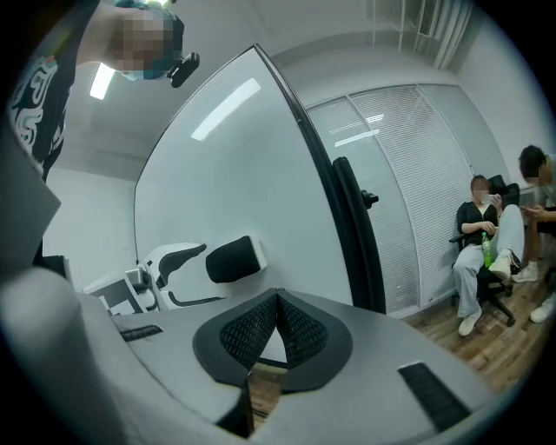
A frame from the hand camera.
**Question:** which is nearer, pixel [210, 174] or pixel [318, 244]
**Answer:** Pixel [318, 244]

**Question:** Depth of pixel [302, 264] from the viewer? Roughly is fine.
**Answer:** Around 17 cm

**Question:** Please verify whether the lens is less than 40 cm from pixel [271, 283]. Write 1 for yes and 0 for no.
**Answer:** 1

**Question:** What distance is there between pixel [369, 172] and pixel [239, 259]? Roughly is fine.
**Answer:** Around 136 cm

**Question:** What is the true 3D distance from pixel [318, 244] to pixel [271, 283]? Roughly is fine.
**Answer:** Around 9 cm

